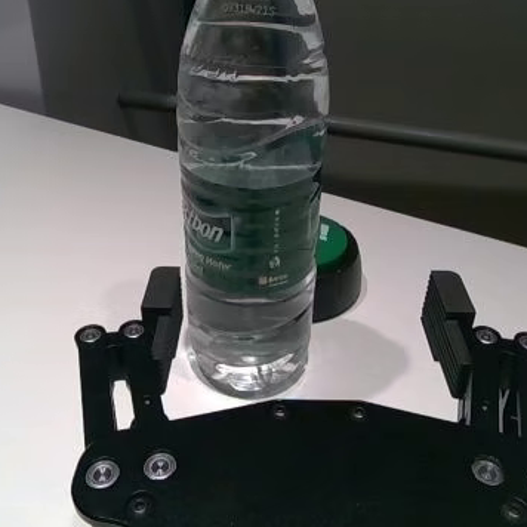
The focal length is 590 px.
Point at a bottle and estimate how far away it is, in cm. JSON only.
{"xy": [253, 67], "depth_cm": 21.2}
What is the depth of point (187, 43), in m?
0.22
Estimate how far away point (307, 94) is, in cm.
22.3
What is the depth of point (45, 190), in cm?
47.3
